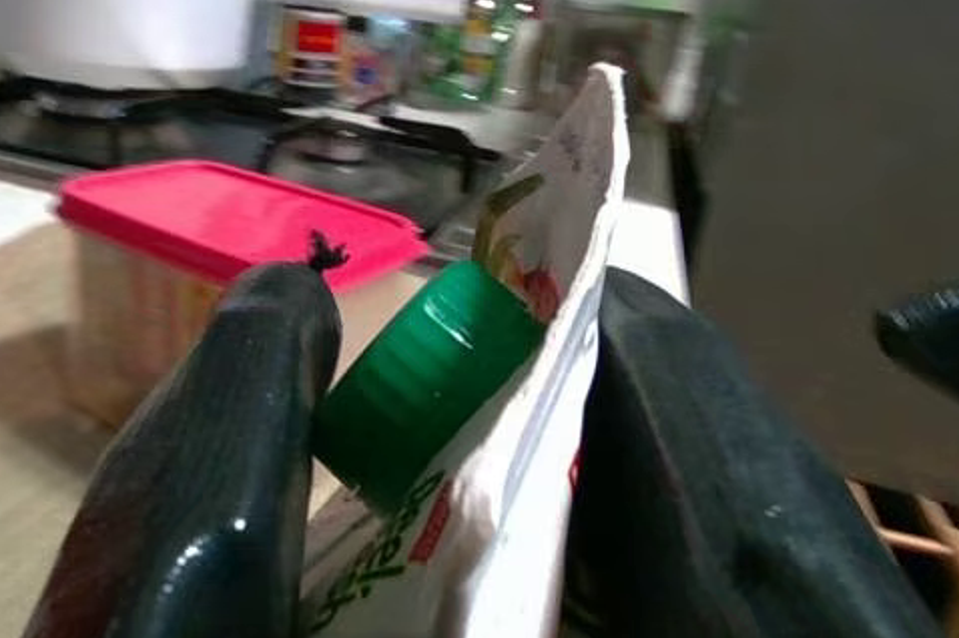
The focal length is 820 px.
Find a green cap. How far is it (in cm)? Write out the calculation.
Pixel: (464, 334)
Endpoints: (339, 478), (503, 286)
Span in the image = √((503 - 339)² + (478 - 286)²) = 253 px
Physical span ≈ 2.6 cm
Depth = focal length · physical span / span in the image = 820 · 2.6 / 253 = 8.4 cm
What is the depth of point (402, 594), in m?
0.063
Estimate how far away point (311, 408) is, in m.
0.076
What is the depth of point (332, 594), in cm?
7.0
